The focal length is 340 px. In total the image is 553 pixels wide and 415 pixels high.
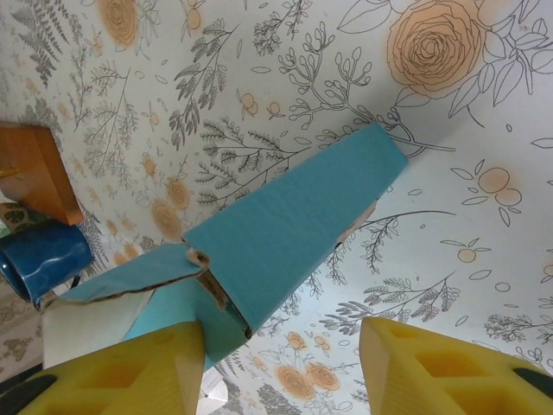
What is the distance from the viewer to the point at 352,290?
8.94 inches

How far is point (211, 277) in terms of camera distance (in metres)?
0.09

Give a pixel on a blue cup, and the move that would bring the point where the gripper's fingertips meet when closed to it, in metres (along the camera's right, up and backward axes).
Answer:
[42,259], offset (-0.291, -0.029, -0.317)

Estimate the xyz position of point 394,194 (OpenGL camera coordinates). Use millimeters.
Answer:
(62, 7, -182)

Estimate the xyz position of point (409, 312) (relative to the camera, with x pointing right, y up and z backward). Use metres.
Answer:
(0.081, -0.065, -0.208)

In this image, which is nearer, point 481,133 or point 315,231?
point 315,231

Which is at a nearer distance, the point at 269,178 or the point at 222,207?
the point at 269,178

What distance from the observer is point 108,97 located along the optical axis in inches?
11.51

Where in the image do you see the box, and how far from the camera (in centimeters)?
(285,226), 10.5 centimeters

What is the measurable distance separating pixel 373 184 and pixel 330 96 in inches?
2.42

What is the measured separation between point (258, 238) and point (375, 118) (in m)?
0.11

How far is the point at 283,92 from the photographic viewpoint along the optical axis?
194mm

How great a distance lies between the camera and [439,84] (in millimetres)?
148

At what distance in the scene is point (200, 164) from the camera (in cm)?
26.1

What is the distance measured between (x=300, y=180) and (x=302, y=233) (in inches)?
0.81

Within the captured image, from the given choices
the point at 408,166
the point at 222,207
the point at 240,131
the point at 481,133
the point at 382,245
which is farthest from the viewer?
the point at 222,207

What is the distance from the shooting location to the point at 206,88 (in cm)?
22.5

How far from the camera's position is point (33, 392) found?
2.35 inches

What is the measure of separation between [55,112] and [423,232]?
1.253ft
